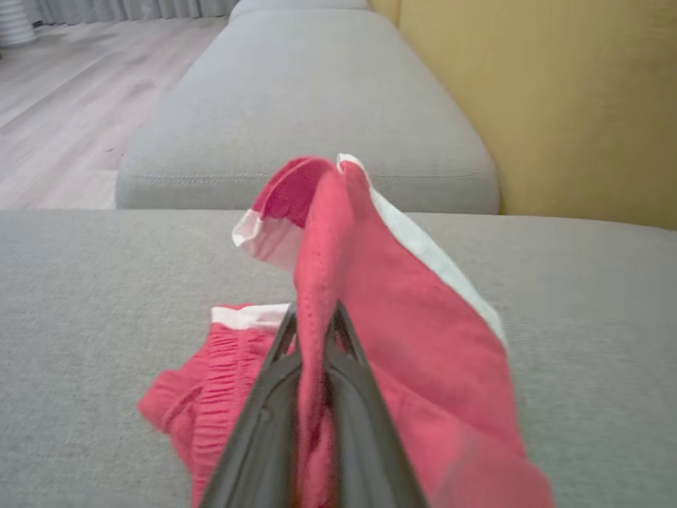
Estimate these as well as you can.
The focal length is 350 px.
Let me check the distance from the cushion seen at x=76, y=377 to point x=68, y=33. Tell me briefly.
It comes to 3.562 m.
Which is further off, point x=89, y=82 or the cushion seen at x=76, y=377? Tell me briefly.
It would be point x=89, y=82.
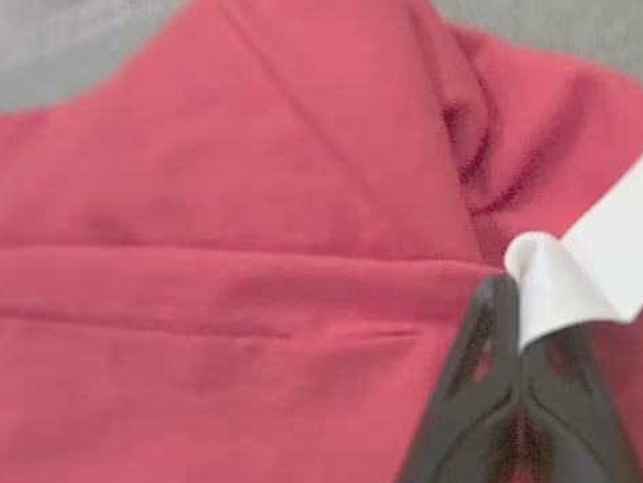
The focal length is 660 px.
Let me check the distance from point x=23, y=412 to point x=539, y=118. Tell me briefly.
It comes to 0.107 m.
